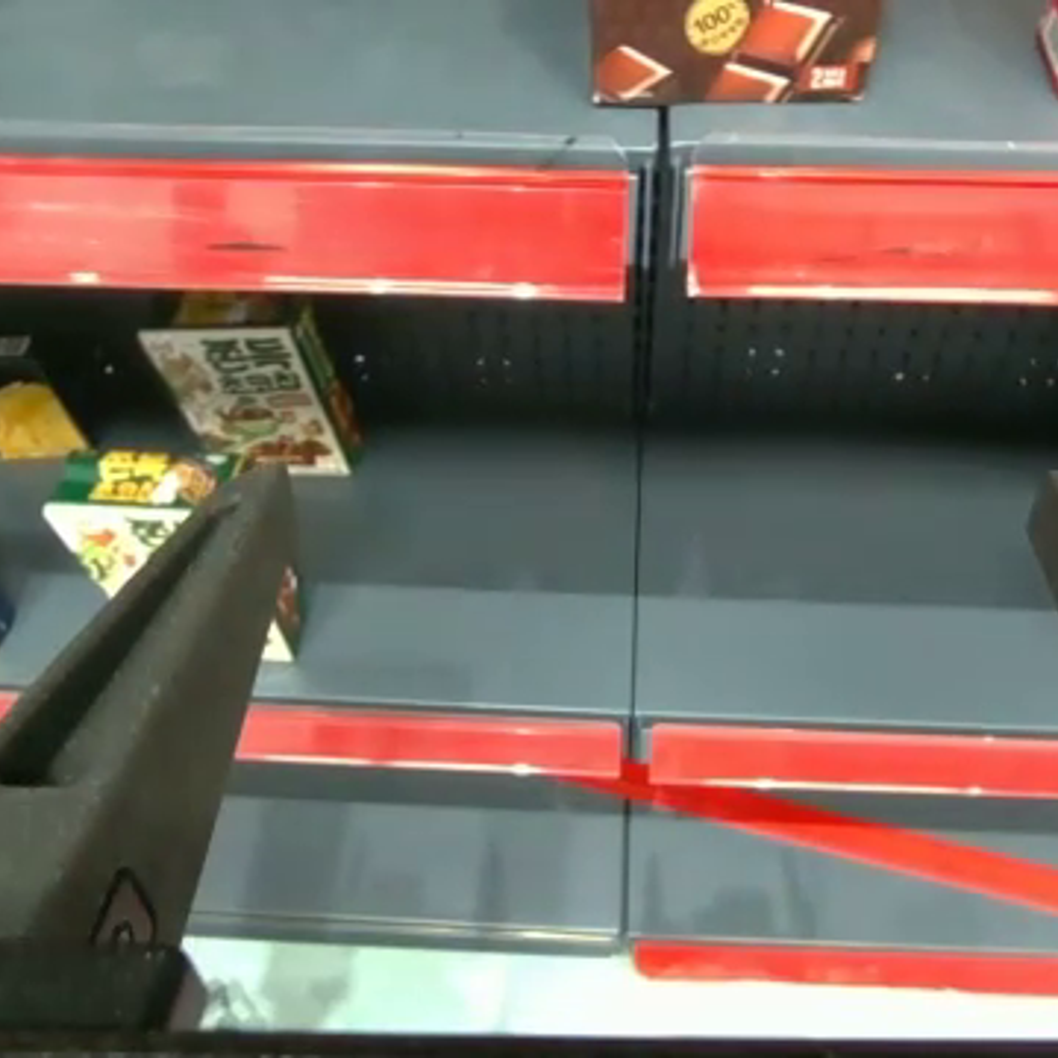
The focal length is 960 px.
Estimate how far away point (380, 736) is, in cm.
64.8
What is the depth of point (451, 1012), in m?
0.93
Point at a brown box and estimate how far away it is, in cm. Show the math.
Location: (680, 48)
Endpoints: (592, 52), (874, 52)
Span in pixels = 874 - 592 = 282 px
Real span ~ 9.2 cm
Depth = focal length * real span / span in pixels = 960 * 9.2 / 282 = 31.3 cm
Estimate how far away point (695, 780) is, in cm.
66.9
